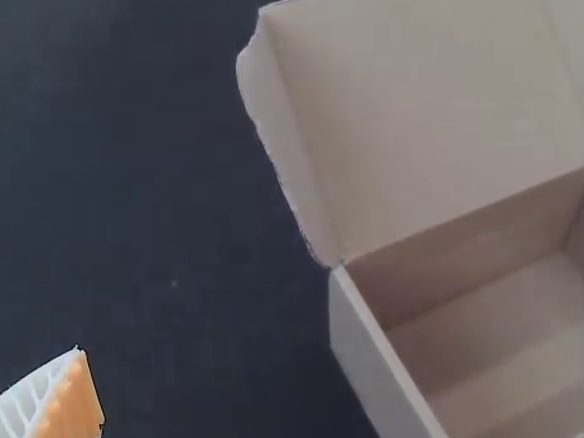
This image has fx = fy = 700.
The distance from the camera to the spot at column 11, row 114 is 52.6 cm.
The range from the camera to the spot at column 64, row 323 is 40.8 cm.
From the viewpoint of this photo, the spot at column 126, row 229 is 45.1 cm away.
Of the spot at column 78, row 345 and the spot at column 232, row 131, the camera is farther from the spot at column 232, row 131.
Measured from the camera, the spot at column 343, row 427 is 36.7 cm away.
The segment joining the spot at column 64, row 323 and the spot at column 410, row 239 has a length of 22.0 cm.
